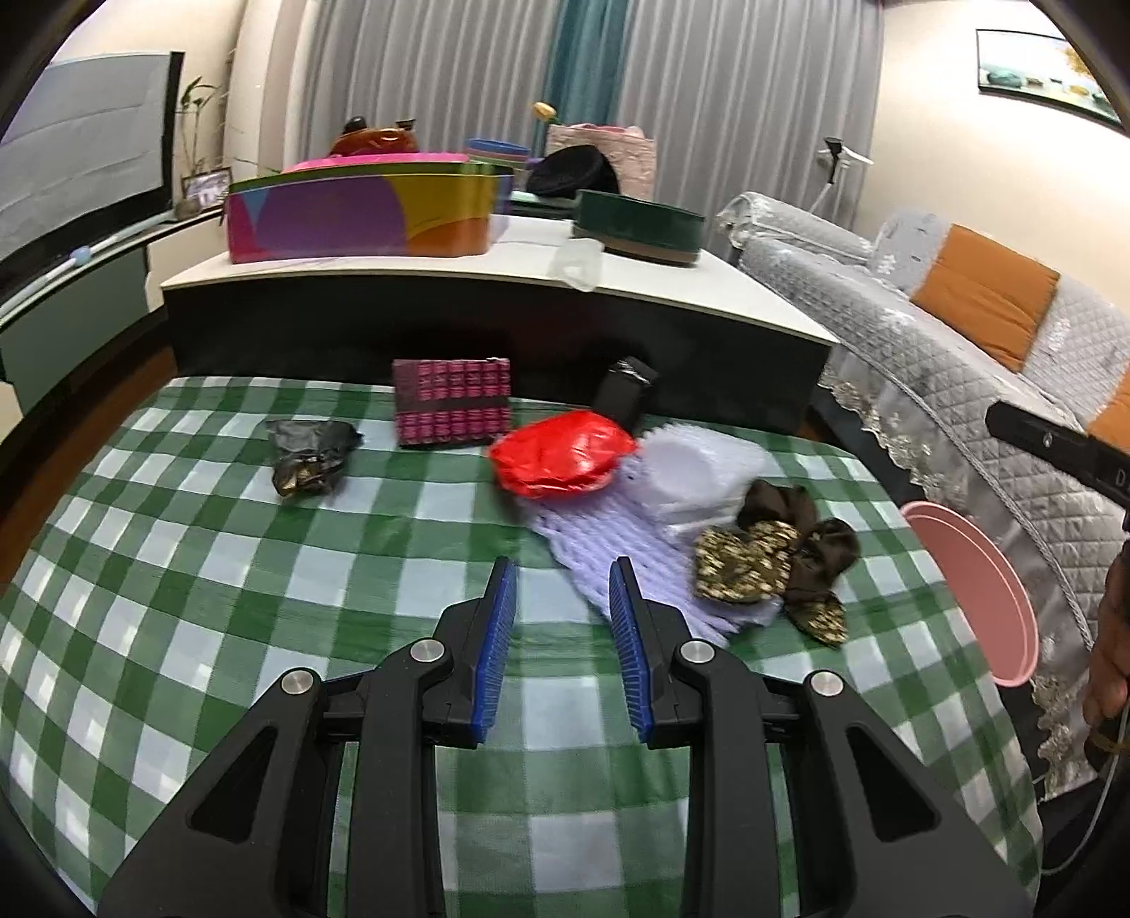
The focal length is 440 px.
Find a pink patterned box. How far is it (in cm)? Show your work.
Location: (452, 402)
Edges: (394, 404), (509, 402)
Size in the image = √((509 - 394)² + (404 - 402)²) = 115 px
Physical size ≈ 7.6 cm
Depth = focal length · physical size / size in the image = 440 · 7.6 / 115 = 29.1 cm
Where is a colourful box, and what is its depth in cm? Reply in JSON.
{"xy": [360, 211], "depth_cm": 25.9}
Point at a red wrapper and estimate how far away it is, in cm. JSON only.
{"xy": [561, 455], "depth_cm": 22.7}
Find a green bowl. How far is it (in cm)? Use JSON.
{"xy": [639, 226], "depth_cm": 36.9}
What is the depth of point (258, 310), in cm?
26.3
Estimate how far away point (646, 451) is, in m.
0.21
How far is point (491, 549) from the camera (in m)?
0.22
